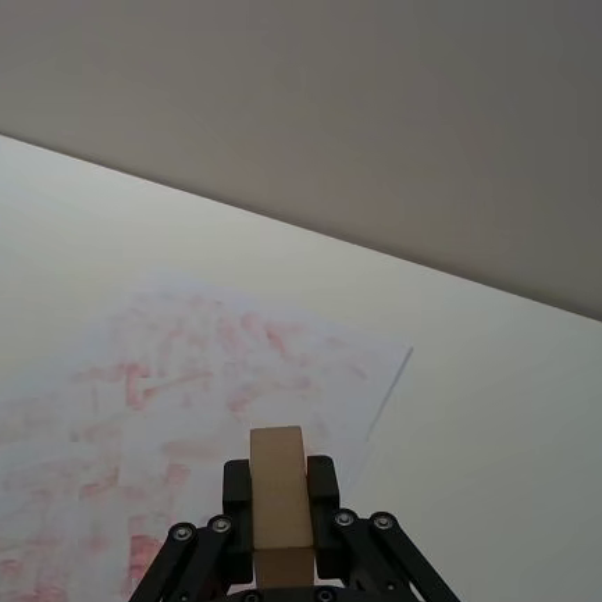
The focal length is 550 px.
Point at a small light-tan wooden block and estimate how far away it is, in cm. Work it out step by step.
Location: (280, 508)
Edges: (252, 509), (309, 505)
Span in pixels = √((309 − 252)² + (509 − 505)²) = 57 px
True span ≈ 1.6 cm
Depth = focal length × true span ÷ span in pixels = 550 × 1.6 ÷ 57 = 15.4 cm
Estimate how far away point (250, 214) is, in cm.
51.6
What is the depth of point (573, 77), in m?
0.331
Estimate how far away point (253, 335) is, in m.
0.371
